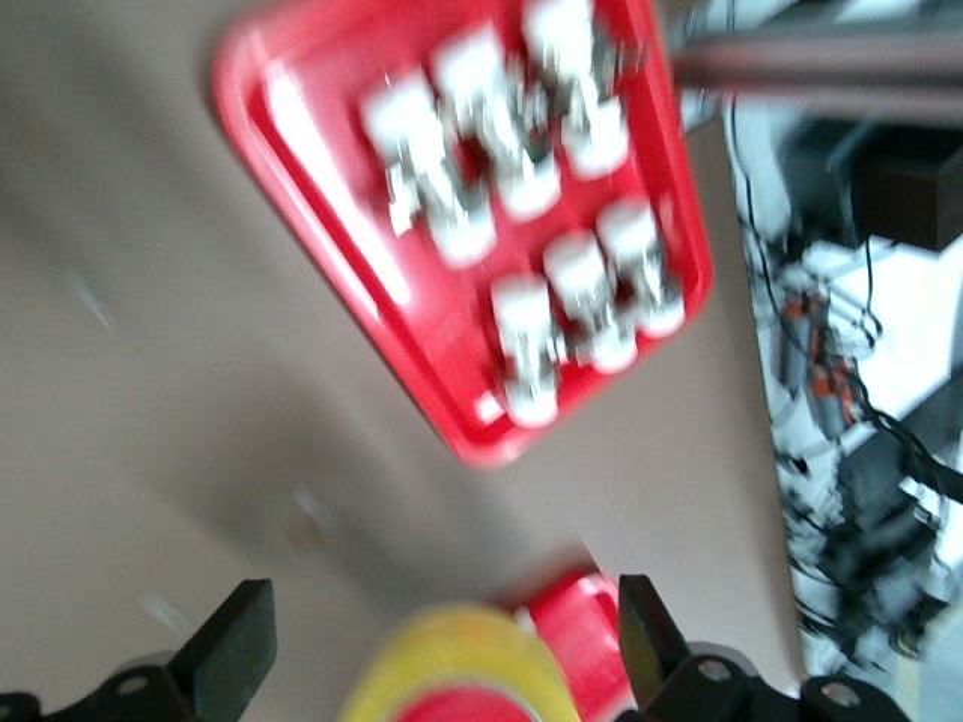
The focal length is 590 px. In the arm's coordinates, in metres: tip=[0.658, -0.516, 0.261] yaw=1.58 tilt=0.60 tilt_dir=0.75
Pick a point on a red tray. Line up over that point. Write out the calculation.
Red tray: at (298, 66)
Spot straight below the gripper: (295, 281)
Offset right in the image ≈ 0.021 m
Offset up in the image ≈ 0.124 m
Image right, in the arm's axes = (cos(yaw), sin(yaw)) = (cos(1.58), sin(1.58)) = (-0.009, 1.000)
Image up, in the arm's axes = (-sin(yaw), cos(yaw)) = (-1.000, -0.009)
Move = offset right · image right + offset up · image up = 0.021 · (-0.009, 1.000) + 0.124 · (-1.000, -0.009) = (-0.124, 0.020) m
Target = tip + move = (0.658, -0.516) + (-0.124, 0.020) = (0.534, -0.496) m
Distance to move = √((-0.124)² + 0.020²) = 0.126 m
Lined up already (within 0.02 m)? 0.126 ≥ 0.02, so no
